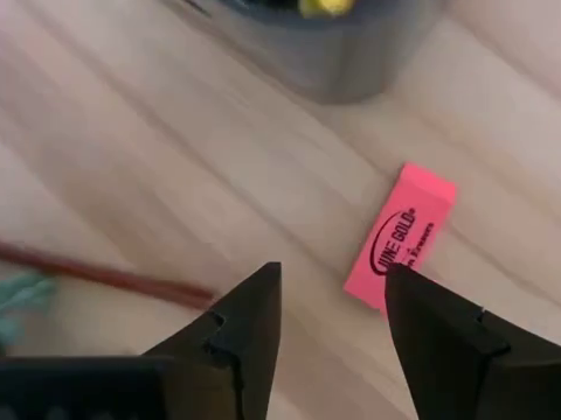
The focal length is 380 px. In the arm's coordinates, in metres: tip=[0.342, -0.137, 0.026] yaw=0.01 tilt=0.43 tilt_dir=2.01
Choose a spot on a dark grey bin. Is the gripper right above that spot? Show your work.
Dark grey bin: at (327, 42)
Where the gripper would land: (346, 264)
Error right in the picture: about -0.007 m
Error up in the picture: about 0.083 m
Picture right, in the arm's axes = (cos(yaw), sin(yaw)) = (cos(0.01), sin(0.01)) = (1.000, 0.010)
Picture up, in the arm's axes = (-sin(yaw), cos(yaw)) = (-0.010, 1.000)
Move = error right * picture right + error up * picture up = -0.007 * (1.000, 0.010) + 0.083 * (-0.010, 1.000) = (-0.008, 0.083) m
Target = tip + move = (0.342, -0.137) + (-0.008, 0.083) = (0.334, -0.054) m
Length of the move = sqrt((-0.008)^2 + 0.083^2) = 0.083 m
Lined up (within 0.02 m)? 0.083 >= 0.02, so no
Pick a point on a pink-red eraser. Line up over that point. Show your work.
Pink-red eraser: at (399, 238)
Where the gripper would land: (346, 264)
Error right in the picture: about 0.018 m
Error up in the picture: about 0.010 m
Picture right, in the arm's axes = (cos(yaw), sin(yaw)) = (cos(0.01), sin(0.01)) = (1.000, 0.010)
Picture up, in the arm's axes = (-sin(yaw), cos(yaw)) = (-0.010, 1.000)
Move = error right * picture right + error up * picture up = 0.018 * (1.000, 0.010) + 0.010 * (-0.010, 1.000) = (0.018, 0.010) m
Target = tip + move = (0.342, -0.137) + (0.018, 0.010) = (0.360, -0.127) m
Length of the move = sqrt(0.018^2 + 0.010^2) = 0.021 m
Lined up to begin with (within 0.02 m)? 0.021 >= 0.02, so no
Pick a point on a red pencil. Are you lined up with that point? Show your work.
Red pencil: at (70, 268)
Where the gripper would land: (346, 264)
Error right in the picture: about -0.114 m
Error up in the picture: about -0.004 m
Picture right, in the arm's axes = (cos(yaw), sin(yaw)) = (cos(0.01), sin(0.01)) = (1.000, 0.010)
Picture up, in the arm's axes = (-sin(yaw), cos(yaw)) = (-0.010, 1.000)
Move = error right * picture right + error up * picture up = -0.114 * (1.000, 0.010) + (-0.004) * (-0.010, 1.000) = (-0.114, -0.005) m
Target = tip + move = (0.342, -0.137) + (-0.114, -0.005) = (0.228, -0.142) m
Length of the move = sqrt((-0.114)^2 + (-0.005)^2) = 0.114 m
Lined up (within 0.02 m)? 0.114 >= 0.02, so no
